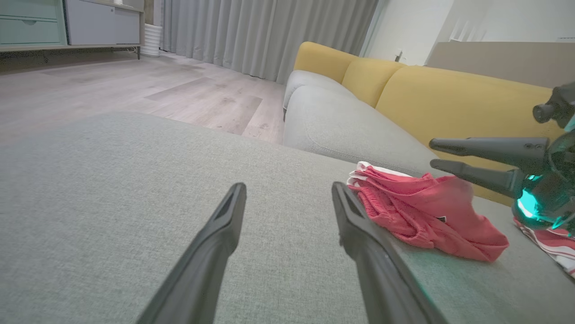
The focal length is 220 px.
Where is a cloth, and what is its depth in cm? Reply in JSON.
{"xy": [418, 206], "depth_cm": 26.0}
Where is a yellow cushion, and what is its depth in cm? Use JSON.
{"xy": [370, 72], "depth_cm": 189.1}
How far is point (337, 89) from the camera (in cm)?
172.1
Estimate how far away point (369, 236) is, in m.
0.07
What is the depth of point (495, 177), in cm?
20.7
